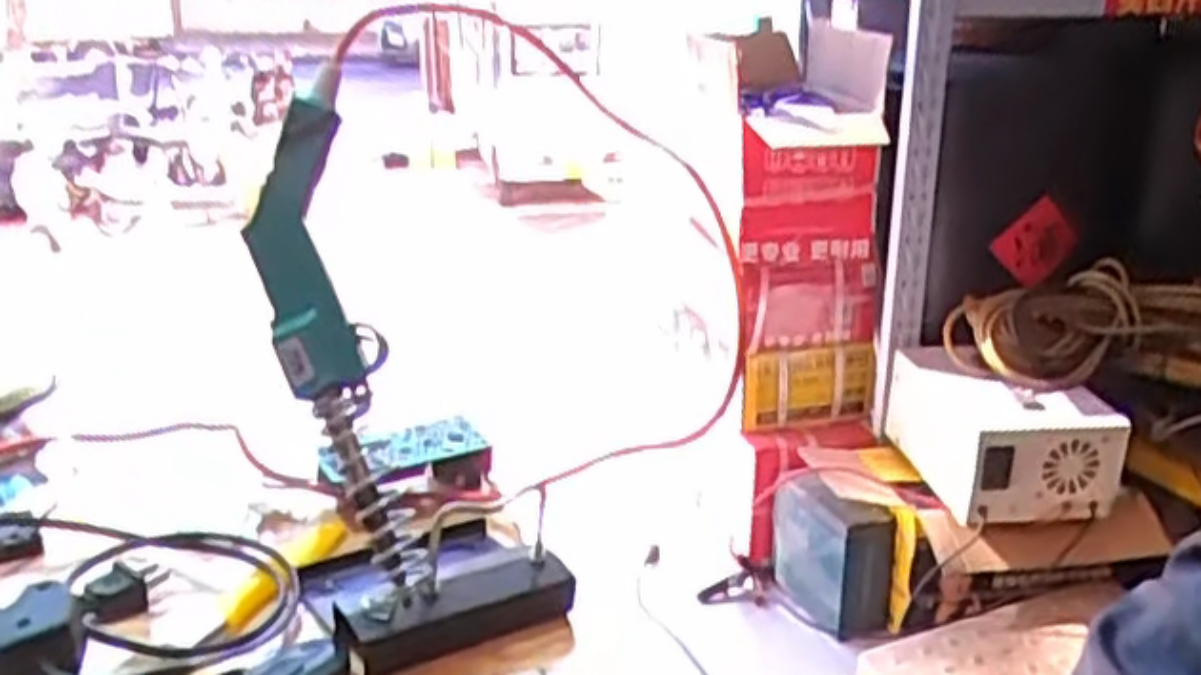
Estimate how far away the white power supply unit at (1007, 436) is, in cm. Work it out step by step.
Edges: (884, 420), (1120, 487)
Actual span parallel to the image plane: about 31.9 cm
Span in the image = sqrt((1120 - 884)^2 + (487 - 420)^2) = 245 px
Focal length: about 1170 px
Depth = focal length * actual span / span in the image = 1170 * 31.9 / 245 = 152.3 cm
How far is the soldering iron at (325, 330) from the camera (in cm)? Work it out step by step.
Edges: (318, 75), (401, 588)
Actual span parallel to the image plane: about 22.5 cm
Span in the image = sqrt((401 - 318)^2 + (588 - 75)^2) = 520 px
Depth = focal length * actual span / span in the image = 1170 * 22.5 / 520 = 50.6 cm
